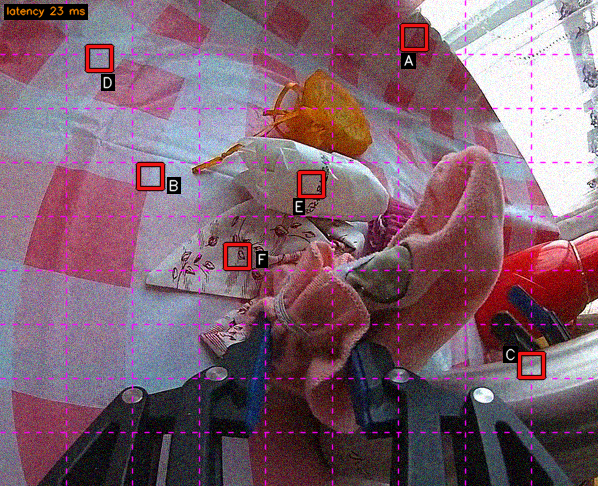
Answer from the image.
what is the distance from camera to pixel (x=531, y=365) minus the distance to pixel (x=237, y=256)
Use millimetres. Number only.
-77
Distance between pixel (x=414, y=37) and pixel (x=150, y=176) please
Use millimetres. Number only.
446
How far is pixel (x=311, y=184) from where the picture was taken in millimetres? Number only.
145
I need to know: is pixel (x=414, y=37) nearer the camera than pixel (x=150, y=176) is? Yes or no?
No.
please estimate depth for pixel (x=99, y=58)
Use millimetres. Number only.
136
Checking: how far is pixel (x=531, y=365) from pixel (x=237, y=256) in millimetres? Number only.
150
